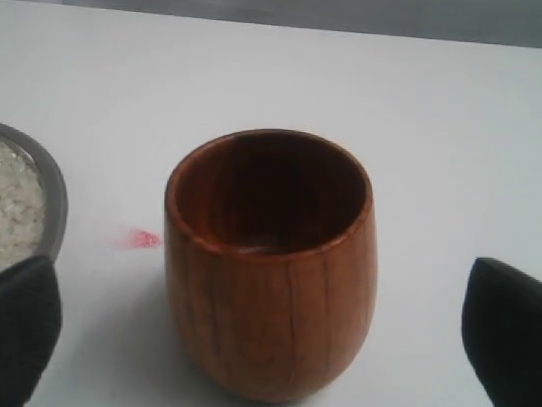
From this vantage point, how far off is the point at (33,16)? Roughly is fine. Spell it out. four hundred ninety-three millimetres
Is the point at (434,362) more than 400 millimetres from where the picture was taken? no
Give the 3D distance separating the point at (434,362) and the point at (51,77). Roughly is fine. Spell it out. three hundred forty-seven millimetres
How distant is the point at (394,315) from the point at (33,16)? Roughly is fine. Spell it out. four hundred sixty-seven millimetres
between the point at (115,201) and the point at (348,82) which is further from camera the point at (348,82)
Tell me how far it is between the point at (348,82) and the point at (145,244). Roughly is fine. Spell it out. two hundred seventeen millimetres
Tell me how far into the scene the point at (394,315) sits, measured from the camera. Roughly is fine. Spell it out. two hundred twenty millimetres
